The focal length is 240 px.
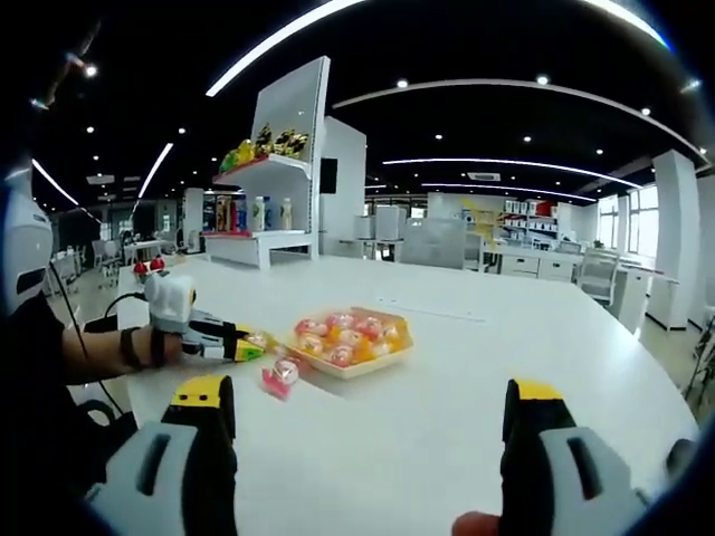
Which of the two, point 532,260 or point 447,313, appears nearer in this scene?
point 447,313

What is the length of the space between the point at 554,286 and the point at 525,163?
4676 mm

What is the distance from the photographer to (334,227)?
3.080 meters

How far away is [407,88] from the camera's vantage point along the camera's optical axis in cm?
225.7

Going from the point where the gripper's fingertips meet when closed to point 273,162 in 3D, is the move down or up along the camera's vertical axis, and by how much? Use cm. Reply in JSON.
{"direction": "up", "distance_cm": 57.0}

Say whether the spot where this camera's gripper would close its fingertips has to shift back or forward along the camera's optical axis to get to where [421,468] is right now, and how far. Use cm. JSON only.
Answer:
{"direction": "forward", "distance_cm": 2.2}

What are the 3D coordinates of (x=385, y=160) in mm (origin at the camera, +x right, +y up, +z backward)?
(436, 2543, -5063)

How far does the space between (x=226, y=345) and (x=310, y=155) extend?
45.74 inches

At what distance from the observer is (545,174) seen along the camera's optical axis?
14.018 ft

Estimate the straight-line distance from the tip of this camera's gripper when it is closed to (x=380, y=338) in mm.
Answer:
238

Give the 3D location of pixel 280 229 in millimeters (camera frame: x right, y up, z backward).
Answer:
(-473, 220, -1222)

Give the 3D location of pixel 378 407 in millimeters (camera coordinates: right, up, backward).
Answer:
(13, -160, -240)

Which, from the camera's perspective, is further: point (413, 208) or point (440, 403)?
point (413, 208)

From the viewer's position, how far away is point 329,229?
2999mm

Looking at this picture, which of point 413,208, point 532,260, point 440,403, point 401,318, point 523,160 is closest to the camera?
point 440,403

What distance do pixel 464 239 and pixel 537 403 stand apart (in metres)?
1.513

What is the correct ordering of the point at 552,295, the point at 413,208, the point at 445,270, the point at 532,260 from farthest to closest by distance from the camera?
1. the point at 413,208
2. the point at 532,260
3. the point at 445,270
4. the point at 552,295

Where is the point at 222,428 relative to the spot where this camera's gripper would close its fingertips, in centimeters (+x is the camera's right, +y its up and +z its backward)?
(-6.4, -0.3, 6.8)

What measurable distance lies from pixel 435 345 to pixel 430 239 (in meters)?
1.270

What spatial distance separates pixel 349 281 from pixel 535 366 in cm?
64.4

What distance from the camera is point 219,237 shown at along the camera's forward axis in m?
1.147

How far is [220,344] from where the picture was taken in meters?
0.277

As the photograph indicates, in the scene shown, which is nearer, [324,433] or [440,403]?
[324,433]

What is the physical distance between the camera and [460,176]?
211.66 inches

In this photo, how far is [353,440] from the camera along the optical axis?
0.188 meters

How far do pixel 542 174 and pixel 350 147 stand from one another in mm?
4779

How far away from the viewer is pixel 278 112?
4.118 ft
